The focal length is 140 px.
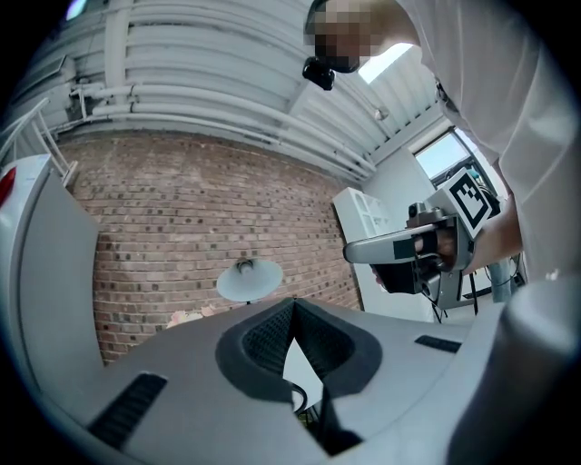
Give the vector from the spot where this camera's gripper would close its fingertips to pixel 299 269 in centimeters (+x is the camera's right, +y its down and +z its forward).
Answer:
(4.8, 27.6, 101.0)

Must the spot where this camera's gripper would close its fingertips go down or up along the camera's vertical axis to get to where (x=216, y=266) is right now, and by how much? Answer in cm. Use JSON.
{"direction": "down", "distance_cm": 18.3}

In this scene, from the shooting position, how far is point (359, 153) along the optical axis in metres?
2.331

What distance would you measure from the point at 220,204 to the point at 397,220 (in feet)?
8.718

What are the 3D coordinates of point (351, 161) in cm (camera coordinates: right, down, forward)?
(100.1, -116.0, 207.0)

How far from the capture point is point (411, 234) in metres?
0.121

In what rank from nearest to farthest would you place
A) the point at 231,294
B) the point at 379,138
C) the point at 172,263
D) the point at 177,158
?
the point at 231,294 → the point at 172,263 → the point at 177,158 → the point at 379,138

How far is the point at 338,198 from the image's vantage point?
1.636 meters

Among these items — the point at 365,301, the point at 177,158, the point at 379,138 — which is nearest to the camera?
the point at 177,158

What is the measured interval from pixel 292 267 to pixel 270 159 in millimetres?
1227

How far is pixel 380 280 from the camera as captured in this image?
0.572ft

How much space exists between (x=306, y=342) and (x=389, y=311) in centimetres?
149.9

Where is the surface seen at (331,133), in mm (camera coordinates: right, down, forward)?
(617, -1519, 1846)

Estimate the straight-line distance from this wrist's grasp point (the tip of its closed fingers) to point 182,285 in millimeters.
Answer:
896

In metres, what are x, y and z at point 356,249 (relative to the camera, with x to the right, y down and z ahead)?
(0.077, 0.023, 0.156)

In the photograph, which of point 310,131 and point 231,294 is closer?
point 231,294

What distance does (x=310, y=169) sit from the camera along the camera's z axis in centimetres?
186.5

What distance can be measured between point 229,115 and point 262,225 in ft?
3.651

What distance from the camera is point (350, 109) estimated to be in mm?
1488

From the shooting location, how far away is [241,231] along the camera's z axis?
0.986 m

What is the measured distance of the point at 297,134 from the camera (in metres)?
1.560

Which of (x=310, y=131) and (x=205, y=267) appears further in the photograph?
(x=310, y=131)

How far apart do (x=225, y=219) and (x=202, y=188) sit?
0.322 meters

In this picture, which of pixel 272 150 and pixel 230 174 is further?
pixel 272 150

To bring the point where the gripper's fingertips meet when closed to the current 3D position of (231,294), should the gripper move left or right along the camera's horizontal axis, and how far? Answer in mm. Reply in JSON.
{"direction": "left", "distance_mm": 144}

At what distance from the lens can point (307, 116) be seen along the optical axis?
1.547 m

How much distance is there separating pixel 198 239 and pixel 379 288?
159.4cm
